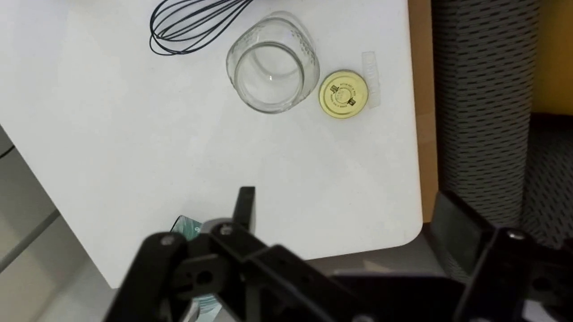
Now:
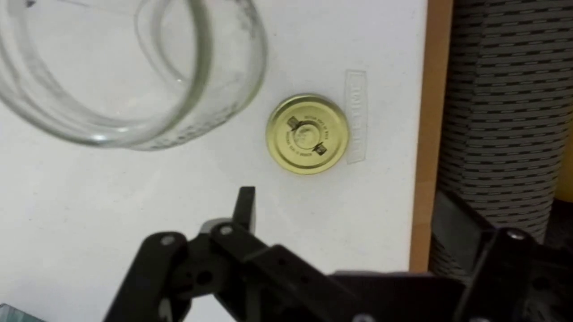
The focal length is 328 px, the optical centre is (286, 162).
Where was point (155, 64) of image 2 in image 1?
[253, 66]
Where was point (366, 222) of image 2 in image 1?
[385, 143]
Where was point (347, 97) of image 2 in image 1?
[364, 69]
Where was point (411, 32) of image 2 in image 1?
[399, 24]
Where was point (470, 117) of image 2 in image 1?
[454, 66]
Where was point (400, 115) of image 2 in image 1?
[399, 74]
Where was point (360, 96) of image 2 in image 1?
[372, 67]
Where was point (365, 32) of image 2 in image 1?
[371, 29]
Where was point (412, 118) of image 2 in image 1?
[407, 75]
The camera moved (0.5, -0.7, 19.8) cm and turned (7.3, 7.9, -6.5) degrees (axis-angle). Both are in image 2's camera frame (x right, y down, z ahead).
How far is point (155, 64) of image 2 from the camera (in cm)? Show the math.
Match in image 1: (253, 66)
Lens distortion: small
With the camera's turn undone = (253, 66) rotated by (-7.3, -7.9, 6.5) degrees = (217, 103)
Parallax in x = 217 - 155 = 62 px
Pixels from centre = 217 - 286 = -69 px
Depth = (focal length · move right - pixels from centre · move ahead) / parallax = (328 · 0.5 - (-69) · 19.8) / 62 = (164 - (-1366.2)) / 62 = 1530.2 / 62 = 24.7 cm
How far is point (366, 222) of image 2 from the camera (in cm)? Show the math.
Match in image 1: (385, 143)
Lens distortion: small
With the camera's turn undone = (385, 143) rotated by (-7.3, -7.9, 6.5) degrees = (337, 193)
Parallax in x = 337 - 366 = -29 px
Pixels from centre = 337 - 286 = 51 px
Depth = (focal length · move right - pixels from centre · move ahead) / parallax = (328 · 0.5 - 51 · 19.8) / (-29) = (164 - 1009.8) / (-29) = -845.8 / (-29) = 29.2 cm
